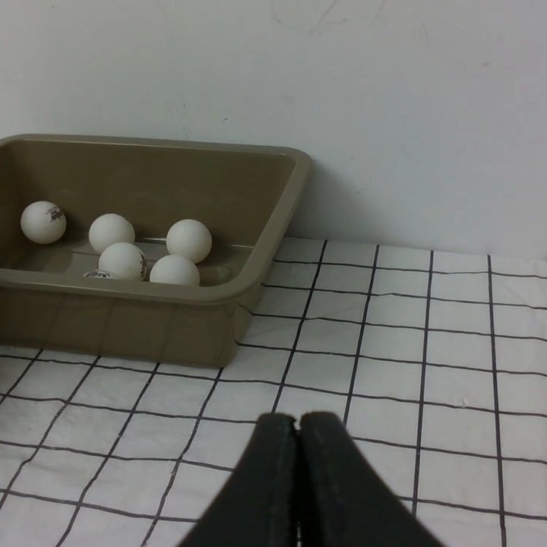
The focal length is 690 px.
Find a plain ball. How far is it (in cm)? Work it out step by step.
Location: (188, 236)
Opposite edges: (169, 231), (210, 247)
Size in pixels = √((210 − 169)² + (247 − 231)²) = 44 px
Actual size ≈ 3.9 cm
Depth = focal length × actual size ÷ size in pixels = 690 × 3.9 ÷ 44 = 61.2 cm
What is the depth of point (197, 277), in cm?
58.0
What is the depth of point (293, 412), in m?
0.462
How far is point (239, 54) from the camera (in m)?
0.564
